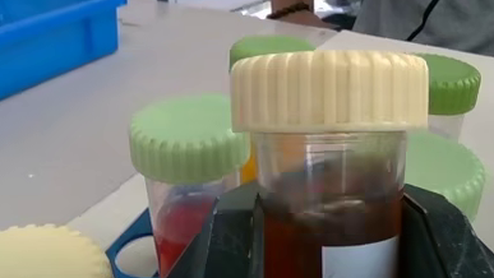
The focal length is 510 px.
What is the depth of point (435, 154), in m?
0.131
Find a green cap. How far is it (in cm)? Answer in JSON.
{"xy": [185, 143], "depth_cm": 13.4}
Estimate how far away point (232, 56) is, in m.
0.202
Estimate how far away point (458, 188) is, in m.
0.115
